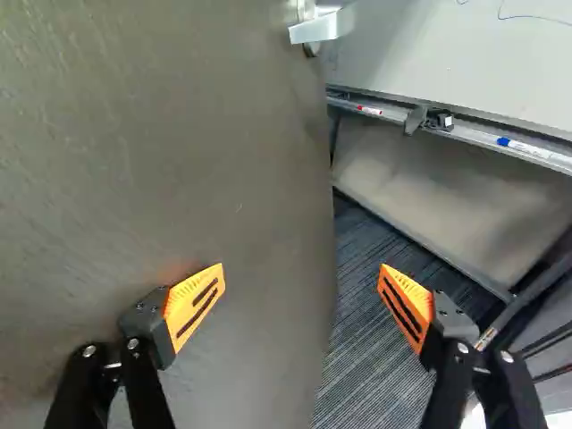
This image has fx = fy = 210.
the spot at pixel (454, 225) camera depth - 96 centimetres
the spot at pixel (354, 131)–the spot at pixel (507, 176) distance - 77 centimetres
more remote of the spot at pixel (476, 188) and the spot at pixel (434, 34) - the spot at pixel (476, 188)
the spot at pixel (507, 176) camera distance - 72 centimetres
